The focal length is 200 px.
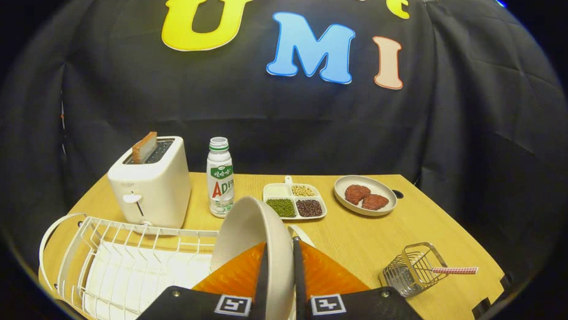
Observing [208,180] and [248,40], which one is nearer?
[208,180]

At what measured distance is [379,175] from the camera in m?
0.745

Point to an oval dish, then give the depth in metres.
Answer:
[365, 195], 0.543 metres

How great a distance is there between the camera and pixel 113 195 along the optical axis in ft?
1.337

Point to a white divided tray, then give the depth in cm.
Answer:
(294,201), 49.9 cm

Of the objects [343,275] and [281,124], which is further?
[281,124]

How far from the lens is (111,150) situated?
56.4 cm

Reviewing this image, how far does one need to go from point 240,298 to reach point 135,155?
36.5 centimetres

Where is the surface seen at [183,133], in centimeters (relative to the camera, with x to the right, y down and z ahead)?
(-34.9, -10.8, 63.5)

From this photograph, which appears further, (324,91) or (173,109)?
(324,91)

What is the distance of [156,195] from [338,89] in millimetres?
711

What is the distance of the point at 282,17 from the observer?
549mm

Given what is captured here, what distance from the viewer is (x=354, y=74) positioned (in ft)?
2.297

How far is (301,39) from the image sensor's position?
600mm

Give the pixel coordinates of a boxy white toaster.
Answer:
(151,185)

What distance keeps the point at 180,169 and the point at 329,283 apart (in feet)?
1.306

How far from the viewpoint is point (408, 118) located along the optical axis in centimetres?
83.6

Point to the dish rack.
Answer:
(120, 256)

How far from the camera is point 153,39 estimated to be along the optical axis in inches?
18.05

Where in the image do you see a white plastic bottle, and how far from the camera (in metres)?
(221,177), 0.364 metres

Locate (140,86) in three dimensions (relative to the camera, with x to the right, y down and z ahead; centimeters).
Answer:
(-49.6, -29.8, 51.8)

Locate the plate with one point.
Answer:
(239,230)

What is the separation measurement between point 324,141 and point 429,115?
0.660 m
